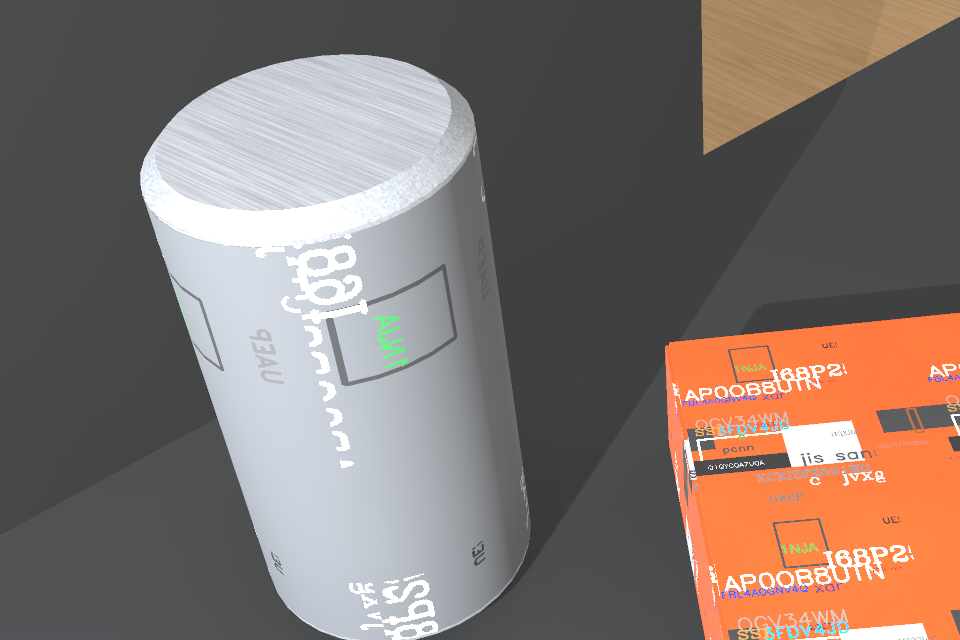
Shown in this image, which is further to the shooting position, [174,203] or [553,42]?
[553,42]

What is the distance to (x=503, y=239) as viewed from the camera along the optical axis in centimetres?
88.8

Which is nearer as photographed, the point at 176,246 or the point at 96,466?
the point at 176,246

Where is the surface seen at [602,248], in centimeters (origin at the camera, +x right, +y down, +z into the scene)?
(3.9, -2.3, 41.5)

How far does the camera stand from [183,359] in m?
0.772

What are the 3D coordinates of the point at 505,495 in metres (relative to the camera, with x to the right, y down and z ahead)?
(0.006, 0.040, 0.294)

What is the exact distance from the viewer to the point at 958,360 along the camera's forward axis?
30.5 centimetres

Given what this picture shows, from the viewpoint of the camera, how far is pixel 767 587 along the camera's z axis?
0.853ft

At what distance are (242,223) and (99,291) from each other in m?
0.514

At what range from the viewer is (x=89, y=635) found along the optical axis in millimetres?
317

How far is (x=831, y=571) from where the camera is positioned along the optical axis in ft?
0.857

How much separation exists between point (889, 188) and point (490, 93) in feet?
1.411

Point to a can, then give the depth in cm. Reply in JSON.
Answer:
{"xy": [350, 335], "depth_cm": 24.2}

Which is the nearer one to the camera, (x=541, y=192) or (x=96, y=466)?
(x=96, y=466)

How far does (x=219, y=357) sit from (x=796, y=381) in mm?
136

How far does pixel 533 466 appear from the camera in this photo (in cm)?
34.3

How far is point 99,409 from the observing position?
2.467ft

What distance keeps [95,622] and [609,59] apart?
2.070 feet
